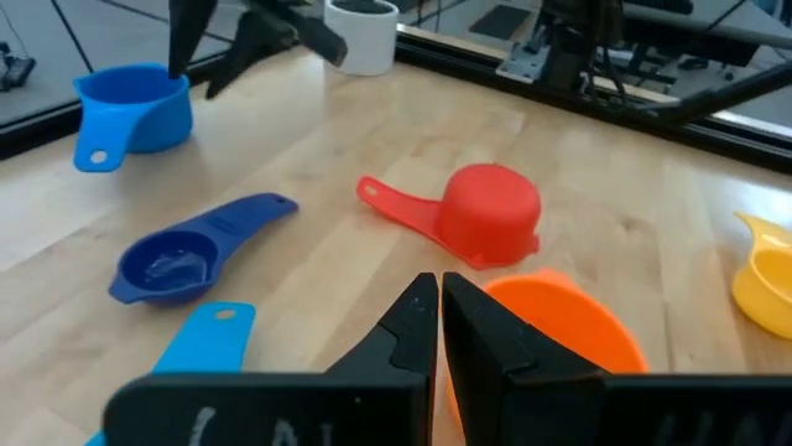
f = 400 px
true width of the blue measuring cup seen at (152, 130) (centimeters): 8
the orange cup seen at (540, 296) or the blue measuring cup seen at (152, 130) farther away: blue measuring cup
